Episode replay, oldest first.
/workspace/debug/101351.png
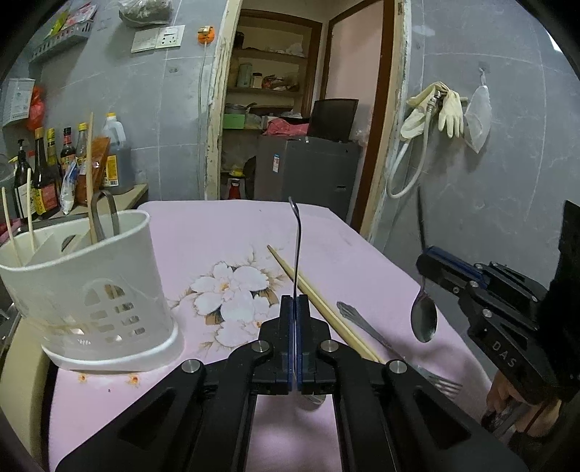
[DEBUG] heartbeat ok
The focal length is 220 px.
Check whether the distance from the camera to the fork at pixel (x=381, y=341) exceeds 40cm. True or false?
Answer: False
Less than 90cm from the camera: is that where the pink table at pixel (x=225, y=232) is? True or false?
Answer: True
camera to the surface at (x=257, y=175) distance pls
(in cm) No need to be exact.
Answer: 151cm, roughly.
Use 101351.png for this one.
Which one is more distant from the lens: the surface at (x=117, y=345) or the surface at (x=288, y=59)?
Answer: The surface at (x=288, y=59) sits farther back.
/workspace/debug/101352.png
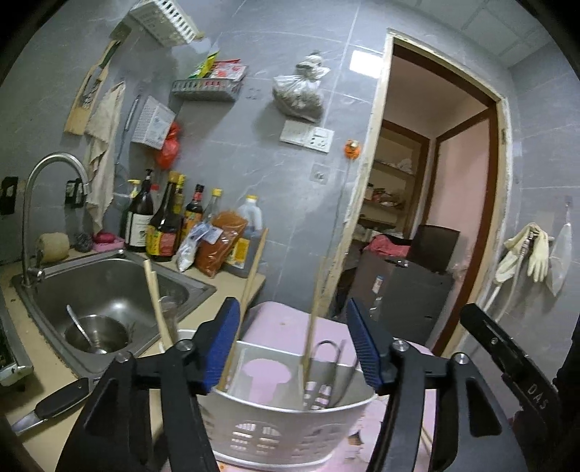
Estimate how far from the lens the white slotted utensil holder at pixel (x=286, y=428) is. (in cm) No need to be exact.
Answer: The white slotted utensil holder at pixel (x=286, y=428) sits about 12cm away.
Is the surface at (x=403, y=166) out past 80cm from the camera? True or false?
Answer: True
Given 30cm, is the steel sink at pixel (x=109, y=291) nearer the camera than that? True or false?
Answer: False
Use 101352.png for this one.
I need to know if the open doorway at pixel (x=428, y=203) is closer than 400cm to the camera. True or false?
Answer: True
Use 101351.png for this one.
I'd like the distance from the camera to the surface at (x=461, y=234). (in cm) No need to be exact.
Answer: 66cm.
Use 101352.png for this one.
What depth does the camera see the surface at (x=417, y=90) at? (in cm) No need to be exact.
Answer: About 141cm.
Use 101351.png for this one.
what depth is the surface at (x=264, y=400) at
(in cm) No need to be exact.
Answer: 15cm, roughly.
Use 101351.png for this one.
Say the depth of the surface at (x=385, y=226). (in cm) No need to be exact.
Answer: The depth is 103cm.
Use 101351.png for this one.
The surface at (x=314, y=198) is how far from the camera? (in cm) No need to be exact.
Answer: It's 127cm away.
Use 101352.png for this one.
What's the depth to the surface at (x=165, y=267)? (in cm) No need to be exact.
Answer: It's about 56cm away.
